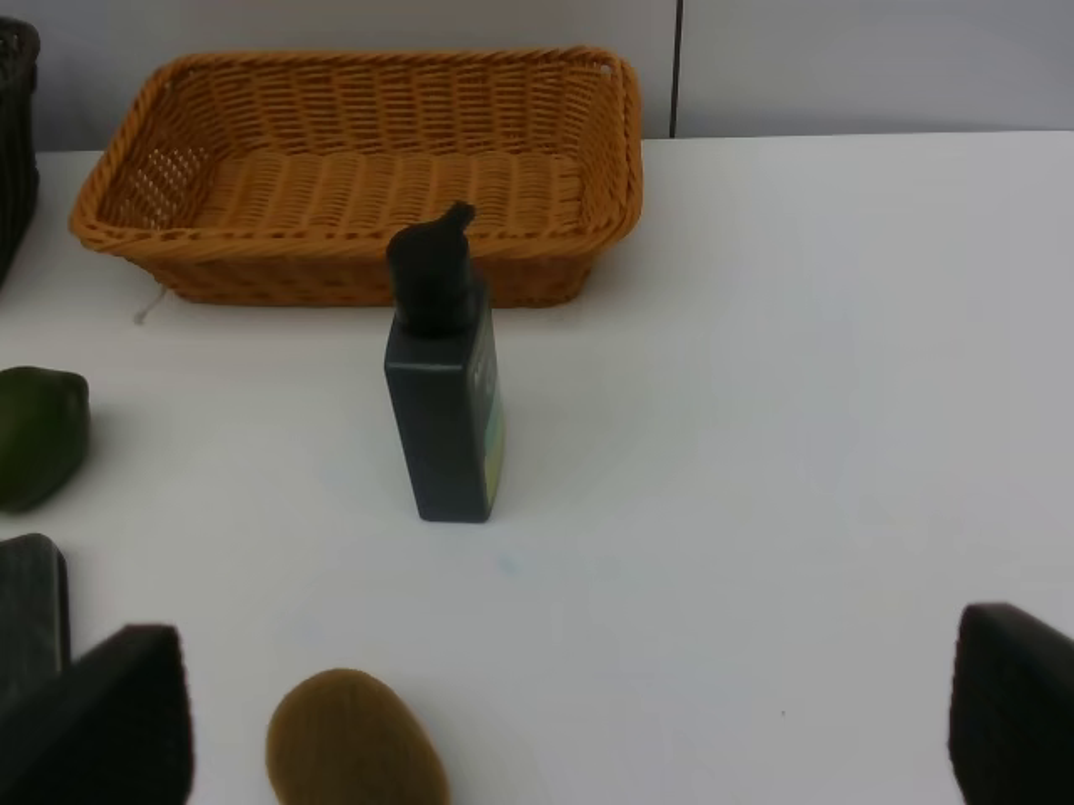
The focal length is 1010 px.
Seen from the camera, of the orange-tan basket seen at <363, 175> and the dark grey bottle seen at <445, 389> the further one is the orange-tan basket.
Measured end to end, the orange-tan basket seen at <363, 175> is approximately 11.8 in.
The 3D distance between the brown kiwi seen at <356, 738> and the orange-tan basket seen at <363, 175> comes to 16.2 in.
